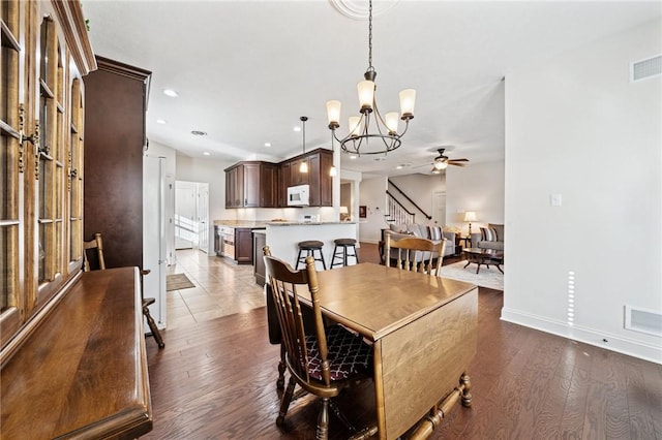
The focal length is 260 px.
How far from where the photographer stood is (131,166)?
2279 mm

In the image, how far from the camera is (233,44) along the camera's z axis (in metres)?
2.37

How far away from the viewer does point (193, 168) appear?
23.2ft

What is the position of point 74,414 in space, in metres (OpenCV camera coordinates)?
(-0.42, 0.32, 0.43)

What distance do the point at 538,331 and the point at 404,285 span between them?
199 centimetres

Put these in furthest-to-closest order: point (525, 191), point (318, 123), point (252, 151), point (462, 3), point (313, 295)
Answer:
point (252, 151) → point (318, 123) → point (525, 191) → point (462, 3) → point (313, 295)

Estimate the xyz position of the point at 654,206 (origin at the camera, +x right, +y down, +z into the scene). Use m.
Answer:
(2.54, -0.11, 2.07)

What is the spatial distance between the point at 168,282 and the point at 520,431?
462 cm

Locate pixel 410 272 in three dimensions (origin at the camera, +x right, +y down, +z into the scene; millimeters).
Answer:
(575, 379, 1912)

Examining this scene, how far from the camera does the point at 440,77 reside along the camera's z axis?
116 inches

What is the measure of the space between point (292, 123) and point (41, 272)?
3919 millimetres

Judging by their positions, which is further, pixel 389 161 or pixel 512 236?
pixel 389 161

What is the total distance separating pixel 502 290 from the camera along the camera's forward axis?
385 cm

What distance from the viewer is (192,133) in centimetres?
496

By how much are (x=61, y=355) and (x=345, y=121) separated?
4.30m

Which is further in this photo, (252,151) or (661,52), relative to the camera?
(252,151)

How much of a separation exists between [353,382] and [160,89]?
3.76 metres

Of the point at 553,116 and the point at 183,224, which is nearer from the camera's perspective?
the point at 553,116

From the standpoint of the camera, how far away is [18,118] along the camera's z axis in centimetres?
69

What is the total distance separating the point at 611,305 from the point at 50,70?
12.7 ft

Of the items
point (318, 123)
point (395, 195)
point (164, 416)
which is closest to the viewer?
point (164, 416)

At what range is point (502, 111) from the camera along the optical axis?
3.86 m

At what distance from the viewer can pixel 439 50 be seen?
8.00 ft
